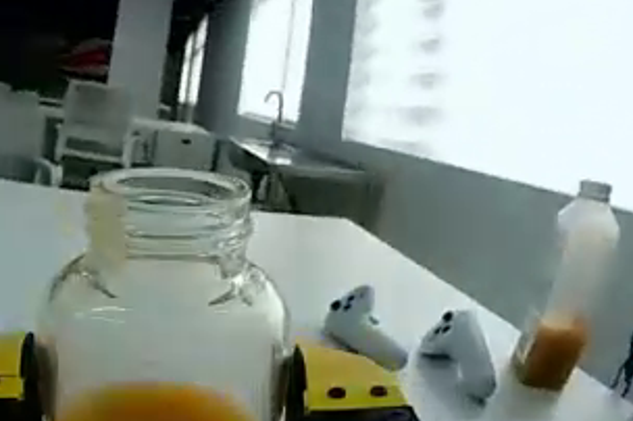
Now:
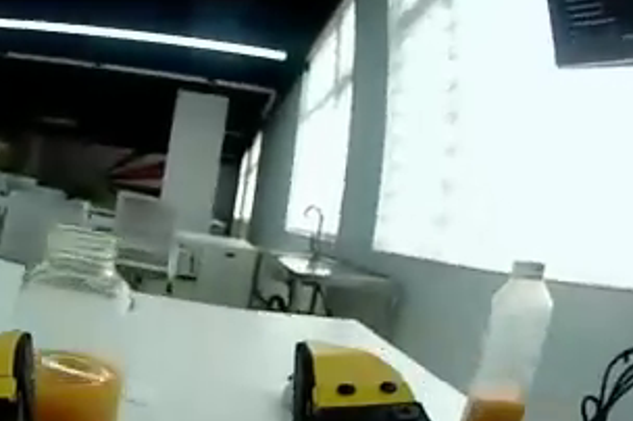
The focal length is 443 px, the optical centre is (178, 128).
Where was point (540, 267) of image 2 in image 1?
[605, 189]
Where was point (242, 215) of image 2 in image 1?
[188, 98]
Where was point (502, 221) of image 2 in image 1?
[492, 124]
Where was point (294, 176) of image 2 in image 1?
[247, 59]
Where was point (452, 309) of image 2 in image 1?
[437, 208]
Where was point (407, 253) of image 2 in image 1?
[380, 145]
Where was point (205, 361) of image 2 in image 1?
hidden
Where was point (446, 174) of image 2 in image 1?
[427, 68]
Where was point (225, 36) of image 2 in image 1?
out of view
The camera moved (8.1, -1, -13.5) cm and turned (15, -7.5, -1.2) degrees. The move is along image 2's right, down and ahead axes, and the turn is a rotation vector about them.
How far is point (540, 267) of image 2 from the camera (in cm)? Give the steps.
Match in image 1: (605, 189)
Lens distortion: too large to triangulate
Depth by eye ≈ 32.8 cm
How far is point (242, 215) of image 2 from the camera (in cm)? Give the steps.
Match in image 1: (188, 98)
Lens distortion: small
Corrected for the turn = (188, 98) rotated by (-15, 7.5, 1.2) degrees = (247, 216)
Disparity in x = 247 - 242 = 5 px, too small to triangulate
Depth by eye ≈ 532.1 cm
